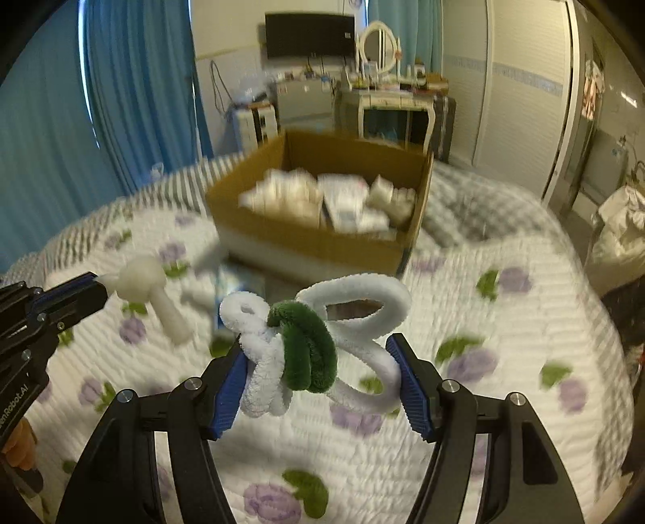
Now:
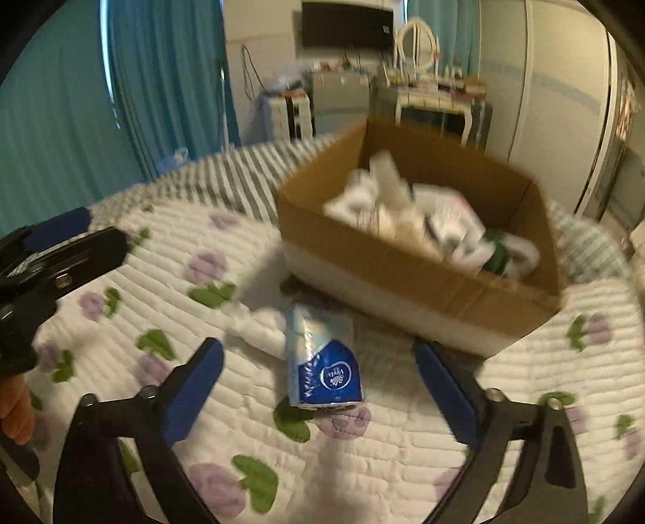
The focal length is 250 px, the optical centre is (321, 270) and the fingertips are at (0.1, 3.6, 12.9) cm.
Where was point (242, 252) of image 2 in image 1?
[196, 239]
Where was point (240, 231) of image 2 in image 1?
[195, 225]
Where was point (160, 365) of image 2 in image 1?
[138, 322]
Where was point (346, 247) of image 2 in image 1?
[253, 225]
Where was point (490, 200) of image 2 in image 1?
[397, 180]
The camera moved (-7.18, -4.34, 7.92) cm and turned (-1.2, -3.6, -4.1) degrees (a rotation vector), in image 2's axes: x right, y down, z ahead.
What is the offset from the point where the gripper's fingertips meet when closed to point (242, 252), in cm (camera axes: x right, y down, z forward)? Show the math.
Same point in image 1: (196, 239)
Lens distortion: too large to triangulate
Depth by eye ≈ 26.2 cm
Right of the camera ≈ -8.6 cm
Down from the camera ≈ -2.0 cm
From the fingertips = (right, down, depth) − fingertips = (-8.6, -2.0, 26.2) − (0.1, 3.6, 12.9) = (-8.7, -5.6, 13.3) cm
Between the fingers? no
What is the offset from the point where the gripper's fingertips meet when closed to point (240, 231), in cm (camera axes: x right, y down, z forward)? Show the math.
Same point in image 1: (195, 225)
Lens distortion: too large to triangulate
Depth by eye ≈ 27.9 cm
Right of the camera ≈ -9.5 cm
Down from the camera ≈ -4.6 cm
From the fingertips = (right, down, depth) − fingertips = (-9.5, -4.6, 27.9) − (0.1, 3.6, 12.9) = (-9.6, -8.2, 15.0) cm
Between the fingers? no
